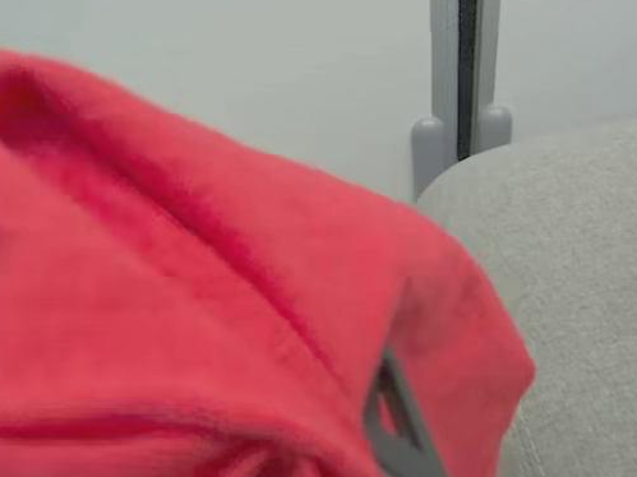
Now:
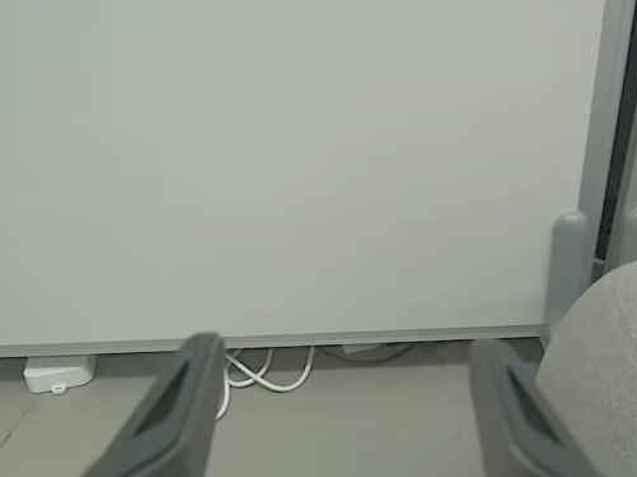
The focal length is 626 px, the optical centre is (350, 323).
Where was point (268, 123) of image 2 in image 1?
[97, 53]
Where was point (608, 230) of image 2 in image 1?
[467, 131]
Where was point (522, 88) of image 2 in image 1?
out of view
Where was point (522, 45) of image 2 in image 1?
out of view
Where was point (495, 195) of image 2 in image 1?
[349, 109]
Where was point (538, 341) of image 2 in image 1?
hidden
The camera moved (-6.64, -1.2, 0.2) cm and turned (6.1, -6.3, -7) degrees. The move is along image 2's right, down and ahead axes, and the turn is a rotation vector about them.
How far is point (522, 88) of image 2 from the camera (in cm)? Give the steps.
Same point in image 1: out of view, so can't triangulate
Estimated depth ≈ 65.2 cm
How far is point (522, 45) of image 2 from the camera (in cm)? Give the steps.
Same point in image 1: out of view, so can't triangulate
Estimated depth ≈ 62.7 cm
